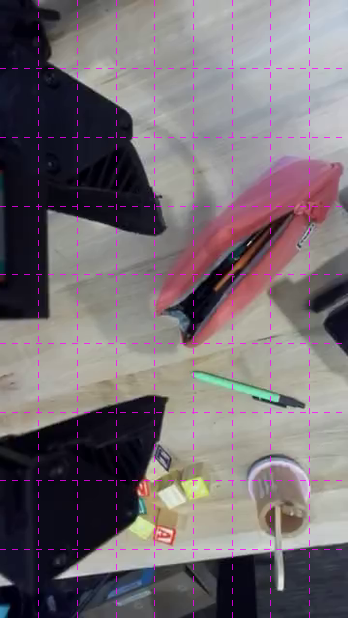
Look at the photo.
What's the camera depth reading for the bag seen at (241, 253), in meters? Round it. about 0.34 m
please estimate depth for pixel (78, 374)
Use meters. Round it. about 0.49 m
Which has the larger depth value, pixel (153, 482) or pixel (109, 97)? pixel (153, 482)
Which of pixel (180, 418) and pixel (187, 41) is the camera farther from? pixel (180, 418)
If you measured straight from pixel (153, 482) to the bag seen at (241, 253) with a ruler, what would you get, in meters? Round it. about 0.35 m
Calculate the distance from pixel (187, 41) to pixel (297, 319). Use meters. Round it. about 0.33 m
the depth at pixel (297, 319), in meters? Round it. about 0.42 m
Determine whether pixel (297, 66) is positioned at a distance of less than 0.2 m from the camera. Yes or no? no
